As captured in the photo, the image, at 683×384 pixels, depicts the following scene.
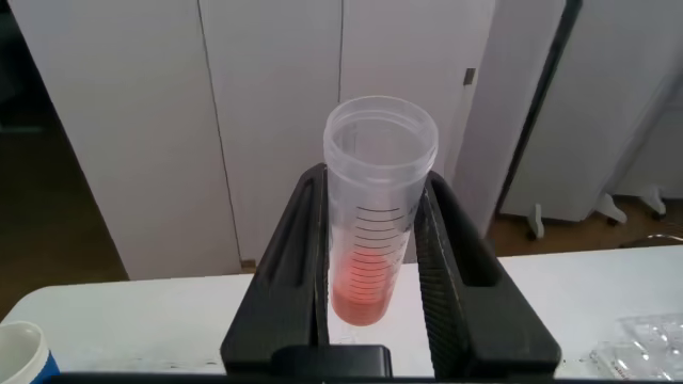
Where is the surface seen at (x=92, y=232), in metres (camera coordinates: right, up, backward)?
(-1.230, -0.209, -1.732)

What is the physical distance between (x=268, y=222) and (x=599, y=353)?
113.3cm

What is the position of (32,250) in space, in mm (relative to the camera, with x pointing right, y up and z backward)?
(-1438, -283, -1623)

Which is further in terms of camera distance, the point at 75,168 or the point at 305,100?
the point at 75,168

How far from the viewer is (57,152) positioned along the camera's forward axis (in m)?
2.386

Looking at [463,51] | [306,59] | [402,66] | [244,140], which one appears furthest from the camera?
[244,140]

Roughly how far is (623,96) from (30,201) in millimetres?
2955

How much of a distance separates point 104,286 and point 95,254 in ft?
4.493

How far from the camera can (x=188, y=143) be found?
1.113m

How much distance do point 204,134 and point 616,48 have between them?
4.969 feet

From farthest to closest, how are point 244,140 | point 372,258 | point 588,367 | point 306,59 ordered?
point 244,140, point 306,59, point 588,367, point 372,258

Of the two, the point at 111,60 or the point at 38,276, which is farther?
the point at 38,276

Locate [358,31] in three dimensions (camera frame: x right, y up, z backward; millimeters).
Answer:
(66, 460, -992)

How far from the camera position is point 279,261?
0.278 ft

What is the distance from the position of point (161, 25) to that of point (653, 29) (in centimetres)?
162.8

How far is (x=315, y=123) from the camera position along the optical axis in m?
1.165

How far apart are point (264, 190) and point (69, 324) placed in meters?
0.869

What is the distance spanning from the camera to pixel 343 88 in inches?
43.63

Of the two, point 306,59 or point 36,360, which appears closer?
point 36,360

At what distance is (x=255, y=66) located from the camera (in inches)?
40.82

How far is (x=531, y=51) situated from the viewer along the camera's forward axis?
96.6 cm

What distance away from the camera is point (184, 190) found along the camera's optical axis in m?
1.189

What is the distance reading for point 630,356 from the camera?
1.255 feet
